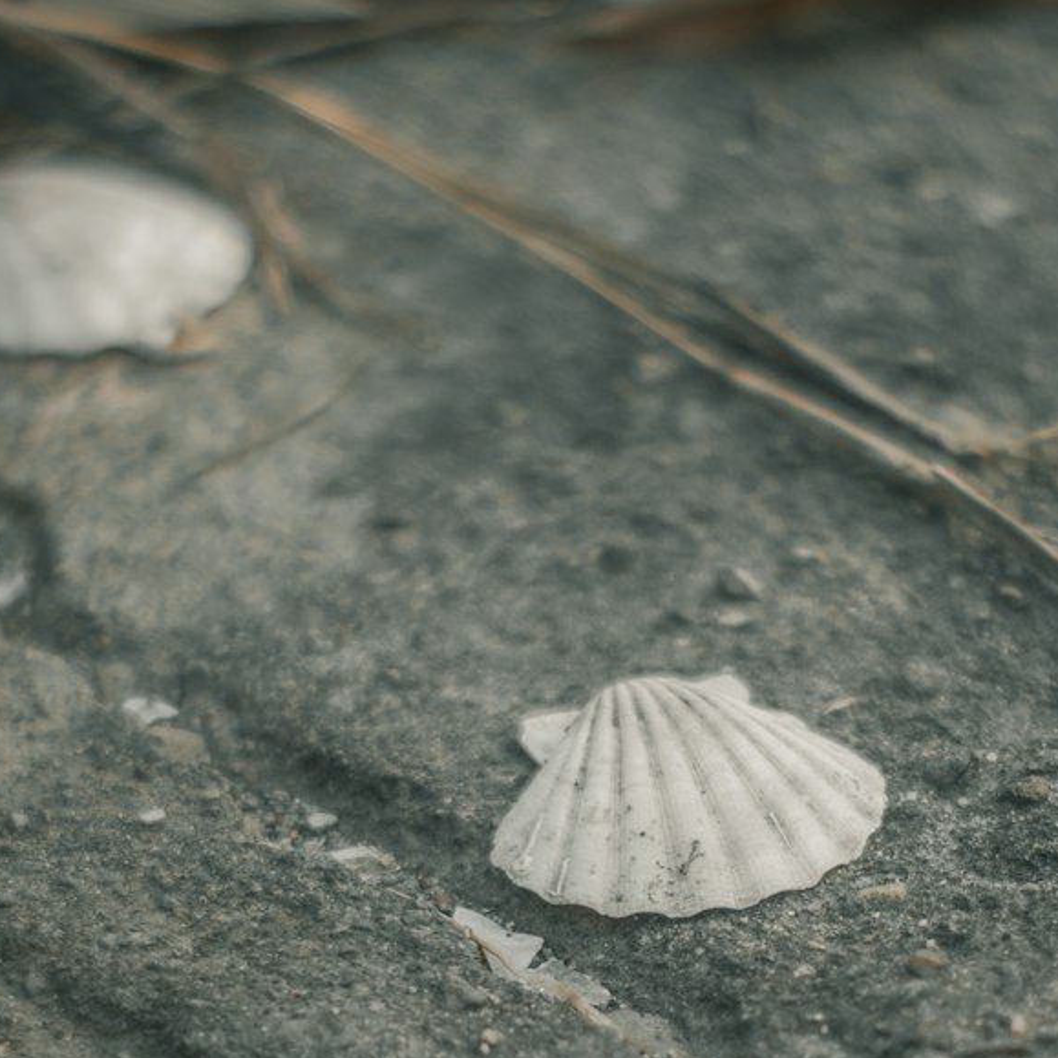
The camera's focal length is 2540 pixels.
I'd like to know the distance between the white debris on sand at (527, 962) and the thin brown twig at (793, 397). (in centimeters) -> 9.9 cm
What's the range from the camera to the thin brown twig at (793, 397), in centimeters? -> 33.8 cm
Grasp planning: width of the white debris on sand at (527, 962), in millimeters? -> 5 mm
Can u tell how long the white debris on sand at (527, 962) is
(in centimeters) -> 2.0 cm
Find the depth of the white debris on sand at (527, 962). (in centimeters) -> 27.8 cm
